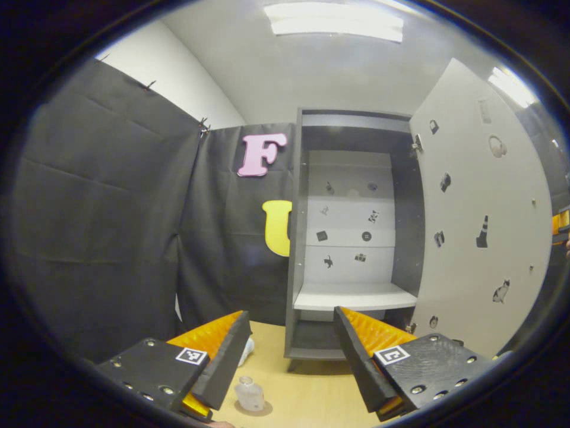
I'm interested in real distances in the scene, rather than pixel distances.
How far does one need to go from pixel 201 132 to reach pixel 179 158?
0.368 meters

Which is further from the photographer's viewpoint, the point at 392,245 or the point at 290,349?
the point at 392,245

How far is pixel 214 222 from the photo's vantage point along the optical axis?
106.1 cm

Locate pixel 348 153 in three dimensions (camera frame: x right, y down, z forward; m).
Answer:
(0.299, -0.329, 0.819)

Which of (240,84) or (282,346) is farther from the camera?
(240,84)

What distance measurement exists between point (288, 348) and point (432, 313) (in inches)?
16.44

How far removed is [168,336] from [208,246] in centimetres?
73.0

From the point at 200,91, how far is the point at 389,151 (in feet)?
7.164

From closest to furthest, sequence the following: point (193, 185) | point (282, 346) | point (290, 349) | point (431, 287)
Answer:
point (431, 287) < point (290, 349) < point (282, 346) < point (193, 185)

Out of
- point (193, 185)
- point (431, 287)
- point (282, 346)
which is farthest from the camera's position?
point (193, 185)

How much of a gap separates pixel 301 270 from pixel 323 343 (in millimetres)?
329

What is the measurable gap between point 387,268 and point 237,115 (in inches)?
114.47

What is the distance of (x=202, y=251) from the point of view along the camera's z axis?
1022 millimetres

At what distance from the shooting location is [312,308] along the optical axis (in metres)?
0.459

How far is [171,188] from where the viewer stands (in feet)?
3.349

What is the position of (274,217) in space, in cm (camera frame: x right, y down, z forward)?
(-5.9, 2.0, 101.5)

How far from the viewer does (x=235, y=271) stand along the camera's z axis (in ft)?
3.229

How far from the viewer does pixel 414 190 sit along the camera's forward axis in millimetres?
525

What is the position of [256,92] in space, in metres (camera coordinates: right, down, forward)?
(-0.419, -1.975, 2.170)

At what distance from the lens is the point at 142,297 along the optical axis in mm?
703

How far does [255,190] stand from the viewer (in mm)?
1086

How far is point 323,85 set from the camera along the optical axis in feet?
6.356

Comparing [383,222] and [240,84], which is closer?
[383,222]
